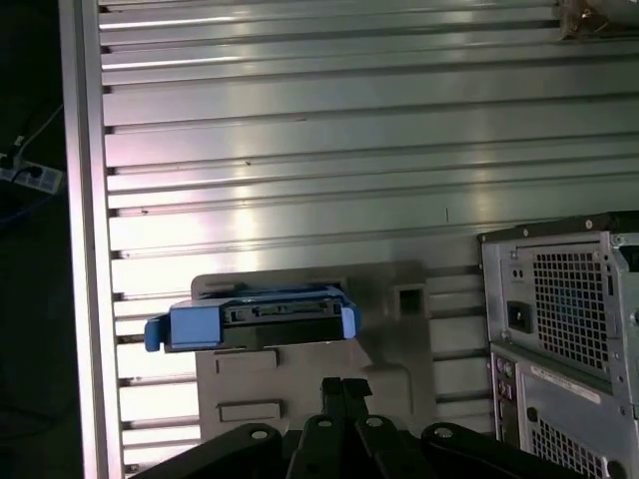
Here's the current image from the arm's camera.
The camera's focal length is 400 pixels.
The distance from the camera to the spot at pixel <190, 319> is 21 centimeters.
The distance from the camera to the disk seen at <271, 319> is 22 centimeters.
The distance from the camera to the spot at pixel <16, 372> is 117 centimeters.
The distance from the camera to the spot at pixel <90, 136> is 37 centimeters.
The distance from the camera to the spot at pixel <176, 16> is 38 centimeters.
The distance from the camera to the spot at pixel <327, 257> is 38 centimeters.
